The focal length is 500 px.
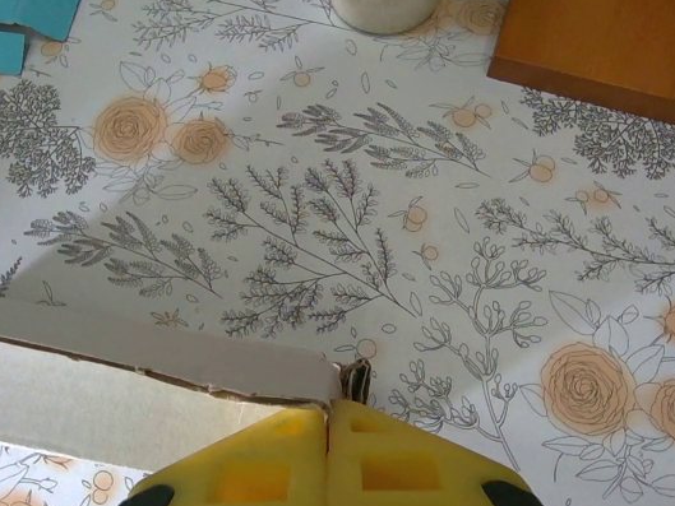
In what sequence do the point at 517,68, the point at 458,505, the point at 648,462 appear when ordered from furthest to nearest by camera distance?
1. the point at 517,68
2. the point at 648,462
3. the point at 458,505

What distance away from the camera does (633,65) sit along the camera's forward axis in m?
0.246

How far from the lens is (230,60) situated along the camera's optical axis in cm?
27.6

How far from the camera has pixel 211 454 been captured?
7.2 centimetres

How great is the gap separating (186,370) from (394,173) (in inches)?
6.99

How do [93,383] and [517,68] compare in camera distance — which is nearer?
[93,383]

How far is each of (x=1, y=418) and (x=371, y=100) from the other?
0.727ft

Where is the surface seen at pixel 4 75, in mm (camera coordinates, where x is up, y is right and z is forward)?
(104, -195, 279)

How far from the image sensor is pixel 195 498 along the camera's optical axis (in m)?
0.061

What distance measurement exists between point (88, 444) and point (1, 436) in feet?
0.060

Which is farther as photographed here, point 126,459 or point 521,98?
point 521,98

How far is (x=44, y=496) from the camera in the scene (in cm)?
21.7

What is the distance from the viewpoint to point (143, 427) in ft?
0.316

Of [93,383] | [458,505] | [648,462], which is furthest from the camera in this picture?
[648,462]

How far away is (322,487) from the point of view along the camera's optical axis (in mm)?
64

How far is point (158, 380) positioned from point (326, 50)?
0.228m

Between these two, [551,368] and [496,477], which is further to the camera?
[551,368]

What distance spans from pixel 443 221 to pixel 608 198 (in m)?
0.081

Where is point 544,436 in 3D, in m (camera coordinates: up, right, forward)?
(-0.079, 0.089, 0.218)

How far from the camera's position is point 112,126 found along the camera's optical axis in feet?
0.875

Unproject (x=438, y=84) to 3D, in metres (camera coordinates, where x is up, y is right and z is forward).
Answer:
(0.091, 0.054, 0.267)

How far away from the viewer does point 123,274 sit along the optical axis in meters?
0.244

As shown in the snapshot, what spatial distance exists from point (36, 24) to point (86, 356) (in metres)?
0.266
